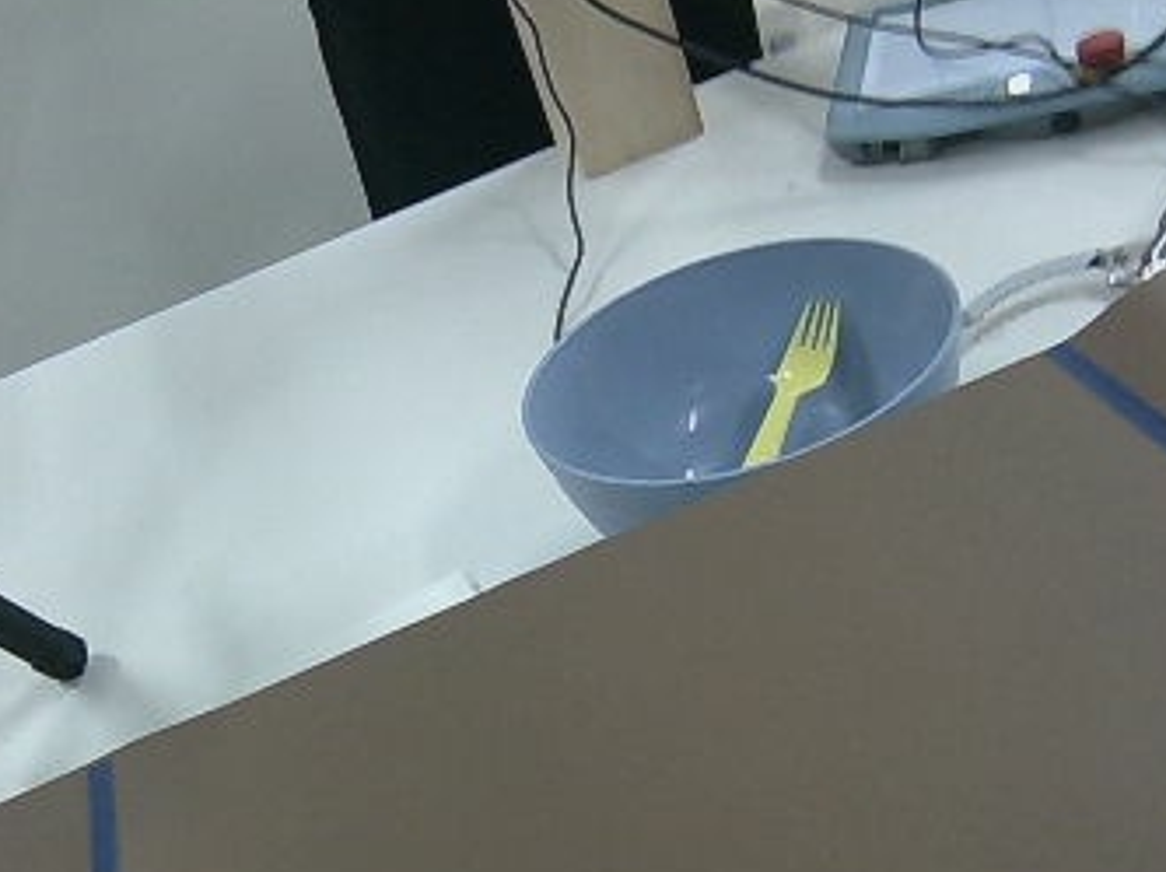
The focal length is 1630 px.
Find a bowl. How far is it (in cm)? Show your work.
Location: (642, 414)
Edges: (537, 449), (946, 275)
Size in the image = √((946 - 537)² + (449 - 275)²) = 444 px
Real size ≈ 19.4 cm
Depth = focal length · real size / size in the image = 1630 · 19.4 / 444 = 71.2 cm
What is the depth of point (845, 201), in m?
0.99
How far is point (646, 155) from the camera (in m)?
1.15
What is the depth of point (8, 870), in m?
0.58
